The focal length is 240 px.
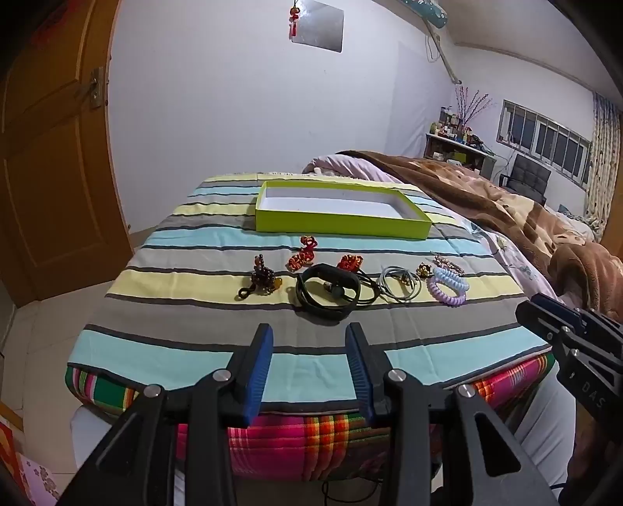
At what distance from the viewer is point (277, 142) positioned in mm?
1359

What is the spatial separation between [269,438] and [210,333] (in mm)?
102

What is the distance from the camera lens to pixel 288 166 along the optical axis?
59.10 inches

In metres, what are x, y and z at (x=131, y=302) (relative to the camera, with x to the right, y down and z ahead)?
(-0.189, 0.038, 0.205)

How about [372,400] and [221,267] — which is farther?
[221,267]

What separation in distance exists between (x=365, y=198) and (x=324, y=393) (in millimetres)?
407

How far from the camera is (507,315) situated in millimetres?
228

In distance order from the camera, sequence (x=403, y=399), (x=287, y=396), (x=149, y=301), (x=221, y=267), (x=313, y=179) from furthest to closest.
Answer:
1. (x=313, y=179)
2. (x=221, y=267)
3. (x=149, y=301)
4. (x=287, y=396)
5. (x=403, y=399)

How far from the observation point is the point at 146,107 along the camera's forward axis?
0.82 m

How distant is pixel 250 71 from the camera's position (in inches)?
39.13

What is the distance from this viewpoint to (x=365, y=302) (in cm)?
23.6

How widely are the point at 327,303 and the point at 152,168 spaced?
4.335ft

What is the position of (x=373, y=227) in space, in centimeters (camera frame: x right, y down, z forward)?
(9.8, -6.0, 34.7)

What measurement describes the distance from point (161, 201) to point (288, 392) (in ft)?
4.59

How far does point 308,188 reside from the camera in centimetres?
45.4

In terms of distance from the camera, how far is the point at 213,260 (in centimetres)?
27.9

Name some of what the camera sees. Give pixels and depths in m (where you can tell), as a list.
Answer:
- wooden door (50, 174)
- black band (325, 292)
- lime-green shallow box (342, 224): 0.341 m
- brown blanket (526, 218)
- brown bead bracelet (261, 277)
- striped cloth (194, 303): 0.218 m

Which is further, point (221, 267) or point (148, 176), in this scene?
point (148, 176)
